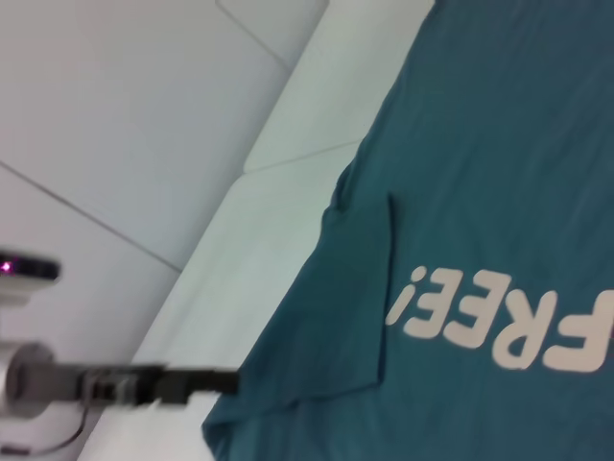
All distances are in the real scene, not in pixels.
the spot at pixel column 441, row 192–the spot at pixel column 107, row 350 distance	0.595 m
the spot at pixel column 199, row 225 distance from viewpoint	0.921 m
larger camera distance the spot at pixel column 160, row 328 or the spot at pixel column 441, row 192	the spot at pixel column 160, row 328
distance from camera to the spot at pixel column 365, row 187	0.578 m
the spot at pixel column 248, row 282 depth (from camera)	0.675 m
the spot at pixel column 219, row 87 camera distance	0.934 m
